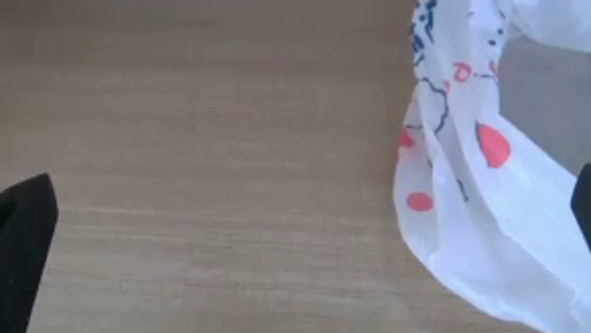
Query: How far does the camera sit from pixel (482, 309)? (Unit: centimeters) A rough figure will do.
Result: 38 cm from the camera.
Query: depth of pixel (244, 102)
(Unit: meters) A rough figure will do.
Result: 0.51 m from the camera.
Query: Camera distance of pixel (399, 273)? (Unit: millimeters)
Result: 428 mm or so.
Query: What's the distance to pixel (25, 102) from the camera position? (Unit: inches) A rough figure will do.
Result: Roughly 20 in from the viewpoint.
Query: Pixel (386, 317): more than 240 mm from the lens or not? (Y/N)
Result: Y.
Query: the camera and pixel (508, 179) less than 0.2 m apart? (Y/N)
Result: N.
